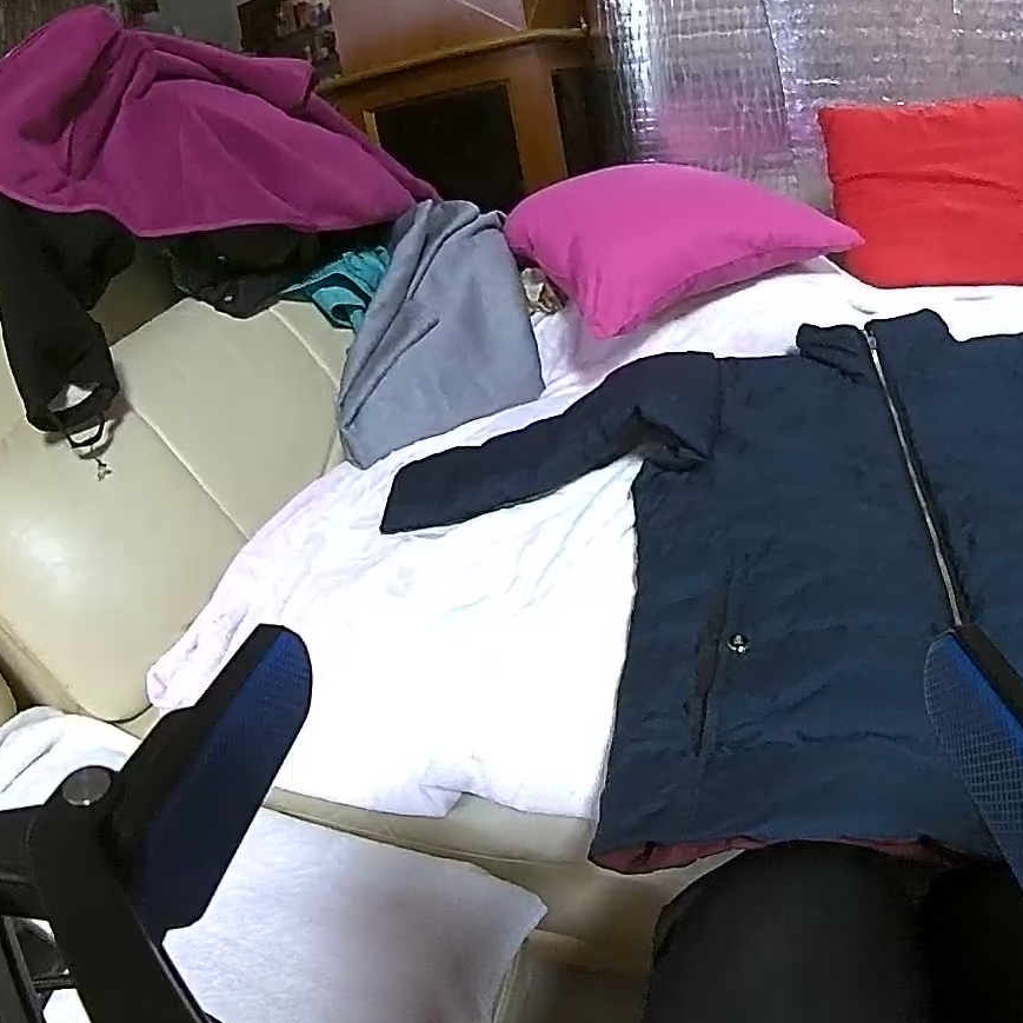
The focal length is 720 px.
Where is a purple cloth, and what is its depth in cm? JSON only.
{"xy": [165, 133], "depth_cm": 69.1}
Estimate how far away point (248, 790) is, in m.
0.080
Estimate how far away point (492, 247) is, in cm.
104.2
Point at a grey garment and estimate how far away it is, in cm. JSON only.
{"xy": [439, 356], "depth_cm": 93.6}
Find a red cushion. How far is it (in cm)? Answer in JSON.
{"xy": [943, 186], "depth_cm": 114.6}
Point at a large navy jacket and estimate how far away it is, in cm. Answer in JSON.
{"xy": [792, 590], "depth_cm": 48.4}
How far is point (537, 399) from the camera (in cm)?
94.4
